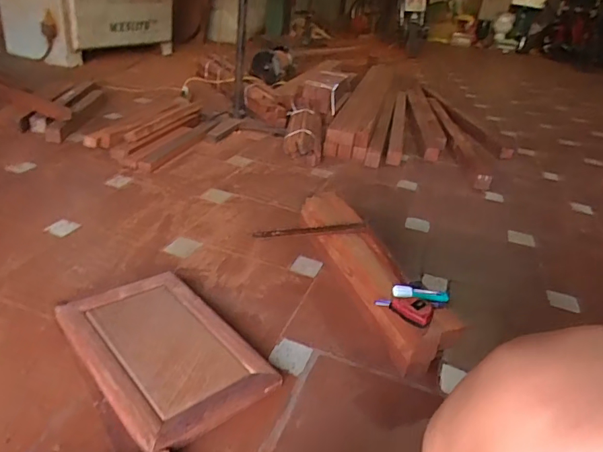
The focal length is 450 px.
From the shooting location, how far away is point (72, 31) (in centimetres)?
240.0

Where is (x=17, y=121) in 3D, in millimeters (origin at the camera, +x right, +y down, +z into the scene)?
(-1004, -370, 1591)

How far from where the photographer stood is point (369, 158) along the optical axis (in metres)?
1.73

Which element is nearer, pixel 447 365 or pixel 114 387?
pixel 114 387

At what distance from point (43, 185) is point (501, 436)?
1429 mm

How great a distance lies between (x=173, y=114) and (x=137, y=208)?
747 millimetres

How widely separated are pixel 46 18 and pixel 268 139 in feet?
4.74

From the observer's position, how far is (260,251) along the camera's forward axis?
1150 millimetres

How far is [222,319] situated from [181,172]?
760mm

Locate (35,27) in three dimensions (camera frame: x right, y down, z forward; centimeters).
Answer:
(-142.7, -106.2, 241.1)

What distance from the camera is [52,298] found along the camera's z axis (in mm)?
911

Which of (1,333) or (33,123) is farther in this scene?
(33,123)

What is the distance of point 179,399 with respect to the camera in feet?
2.29

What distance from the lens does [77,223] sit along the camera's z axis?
1155mm

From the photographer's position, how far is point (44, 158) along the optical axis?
1.47 m

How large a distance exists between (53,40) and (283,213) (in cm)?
189.0

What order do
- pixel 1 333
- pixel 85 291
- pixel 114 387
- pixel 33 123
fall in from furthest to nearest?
pixel 33 123
pixel 85 291
pixel 1 333
pixel 114 387

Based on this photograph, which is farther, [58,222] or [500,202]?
[500,202]

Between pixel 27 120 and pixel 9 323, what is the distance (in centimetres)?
103.5

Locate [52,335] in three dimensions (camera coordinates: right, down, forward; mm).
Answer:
(-440, 194, 796)

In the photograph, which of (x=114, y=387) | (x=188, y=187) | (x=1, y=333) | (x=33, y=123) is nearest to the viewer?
(x=114, y=387)

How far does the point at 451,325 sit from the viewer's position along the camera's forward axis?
815mm

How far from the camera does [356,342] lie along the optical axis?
88.6 centimetres
